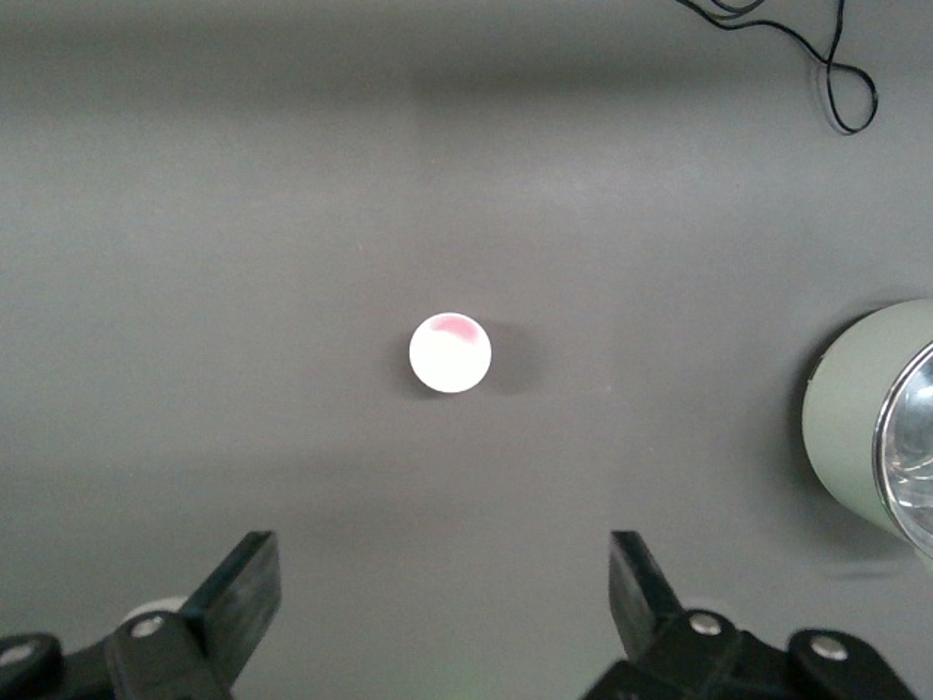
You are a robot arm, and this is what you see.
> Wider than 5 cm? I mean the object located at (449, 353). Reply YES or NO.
YES.
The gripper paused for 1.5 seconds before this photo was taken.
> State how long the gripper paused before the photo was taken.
1.5 seconds
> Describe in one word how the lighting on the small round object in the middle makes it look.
Overexposed
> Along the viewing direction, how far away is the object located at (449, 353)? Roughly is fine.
57 cm.
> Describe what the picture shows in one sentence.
Two black gripper fingers point towards a small round white object with a pink patch on a grey surface, with a pale green cylindrical object at the right and a black cable at the top right.
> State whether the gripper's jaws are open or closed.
Open
